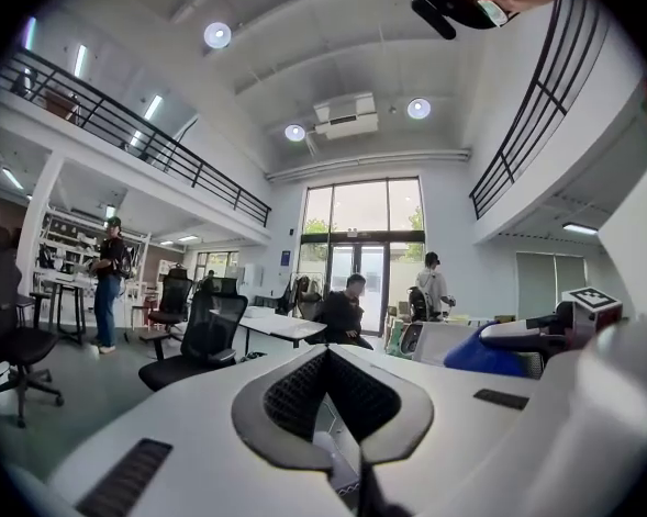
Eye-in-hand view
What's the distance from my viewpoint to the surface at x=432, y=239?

3.77 m, roughly.

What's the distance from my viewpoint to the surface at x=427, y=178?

4.03 m, roughly.

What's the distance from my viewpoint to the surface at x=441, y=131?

3.66 m, roughly.

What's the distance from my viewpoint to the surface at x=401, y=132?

4.12 m, roughly.

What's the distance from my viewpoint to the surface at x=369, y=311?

4.29 m, roughly.

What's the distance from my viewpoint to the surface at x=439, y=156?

3.71 m, roughly.

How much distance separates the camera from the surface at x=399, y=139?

Close to 4.19 m.

